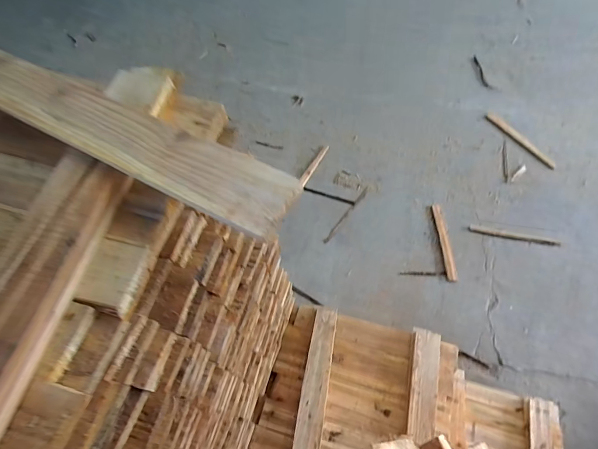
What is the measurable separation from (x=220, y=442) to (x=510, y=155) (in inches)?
96.98

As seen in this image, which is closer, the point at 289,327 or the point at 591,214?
the point at 289,327

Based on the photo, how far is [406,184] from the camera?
7.621ft

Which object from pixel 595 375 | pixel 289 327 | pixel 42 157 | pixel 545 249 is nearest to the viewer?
pixel 42 157

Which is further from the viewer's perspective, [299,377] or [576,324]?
[576,324]

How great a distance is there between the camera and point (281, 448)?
1.016 meters

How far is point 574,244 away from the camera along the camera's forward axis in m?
2.096

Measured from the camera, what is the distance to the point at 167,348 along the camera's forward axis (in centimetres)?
47.8

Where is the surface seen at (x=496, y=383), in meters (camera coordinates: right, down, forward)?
(0.969, 0.779, 1.777)

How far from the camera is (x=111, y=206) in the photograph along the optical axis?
1.359ft

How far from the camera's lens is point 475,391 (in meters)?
1.485

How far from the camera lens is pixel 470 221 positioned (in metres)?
2.221

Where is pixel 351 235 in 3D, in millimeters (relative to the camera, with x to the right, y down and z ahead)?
(323, 69, 2237)

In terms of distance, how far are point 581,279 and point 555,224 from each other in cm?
35.1

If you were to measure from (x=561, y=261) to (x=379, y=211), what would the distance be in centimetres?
106.9

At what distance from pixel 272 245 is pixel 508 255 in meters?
1.848

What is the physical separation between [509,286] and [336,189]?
1.148 m

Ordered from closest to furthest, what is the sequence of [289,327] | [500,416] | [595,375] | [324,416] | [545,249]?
1. [324,416]
2. [289,327]
3. [500,416]
4. [595,375]
5. [545,249]

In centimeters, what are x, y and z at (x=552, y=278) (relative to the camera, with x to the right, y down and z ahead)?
(142.2, 30.3, 202.4)

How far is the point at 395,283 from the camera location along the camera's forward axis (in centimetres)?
210.2

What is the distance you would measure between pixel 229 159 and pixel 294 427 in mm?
905

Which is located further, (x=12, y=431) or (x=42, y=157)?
(x=42, y=157)

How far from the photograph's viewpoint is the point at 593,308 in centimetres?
188.4
